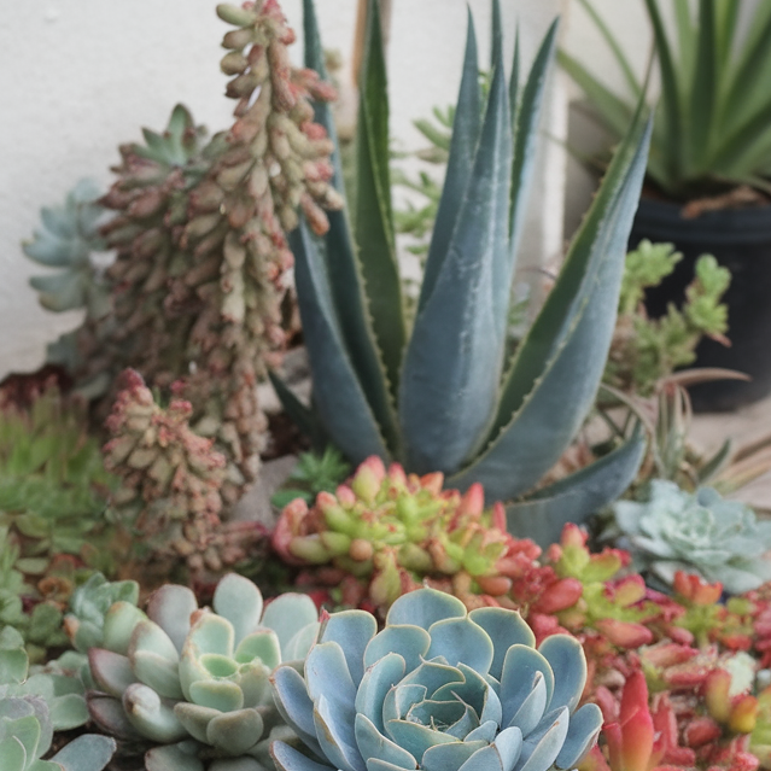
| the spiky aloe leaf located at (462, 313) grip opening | 0.05 m |
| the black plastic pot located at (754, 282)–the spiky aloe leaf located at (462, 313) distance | 0.55 m |
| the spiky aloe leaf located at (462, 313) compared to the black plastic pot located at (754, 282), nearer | the spiky aloe leaf |
